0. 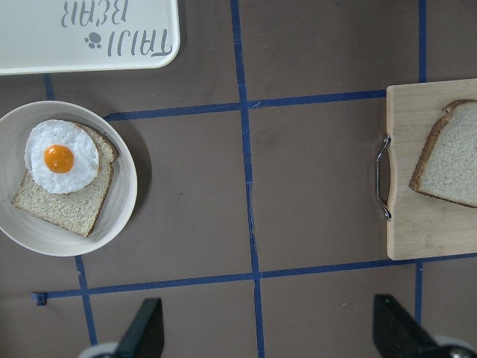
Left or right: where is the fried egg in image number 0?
Left
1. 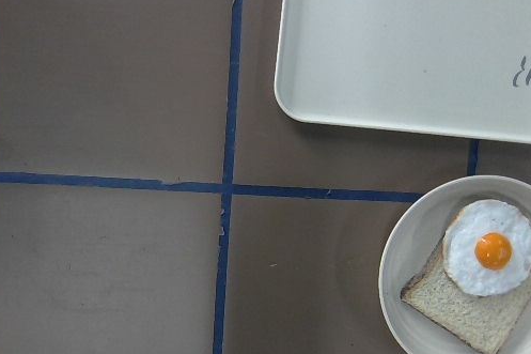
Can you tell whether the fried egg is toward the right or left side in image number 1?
Right
